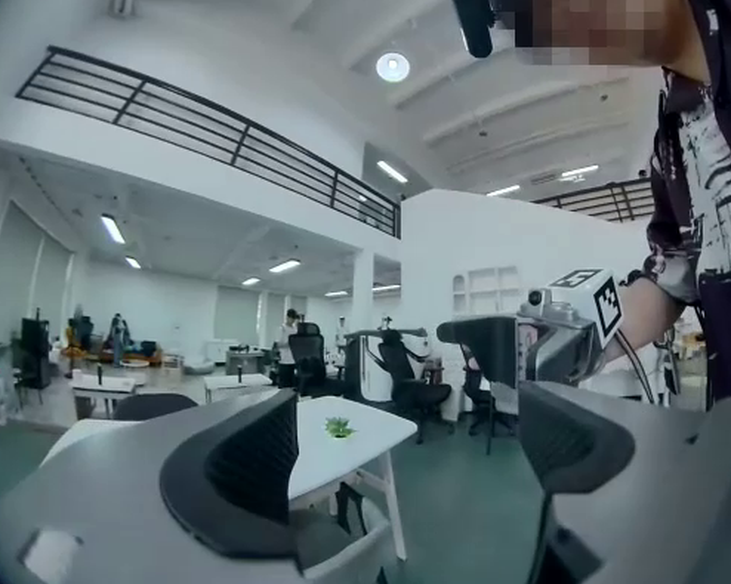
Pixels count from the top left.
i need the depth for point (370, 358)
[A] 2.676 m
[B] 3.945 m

[A] 2.676 m

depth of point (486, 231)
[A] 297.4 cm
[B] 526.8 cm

[A] 297.4 cm

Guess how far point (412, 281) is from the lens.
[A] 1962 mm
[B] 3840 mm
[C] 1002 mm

[B] 3840 mm

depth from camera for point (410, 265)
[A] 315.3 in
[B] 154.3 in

[B] 154.3 in

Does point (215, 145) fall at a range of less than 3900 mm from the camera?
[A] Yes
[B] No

[A] Yes

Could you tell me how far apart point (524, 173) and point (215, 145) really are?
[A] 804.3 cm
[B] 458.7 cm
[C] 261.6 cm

[A] 804.3 cm

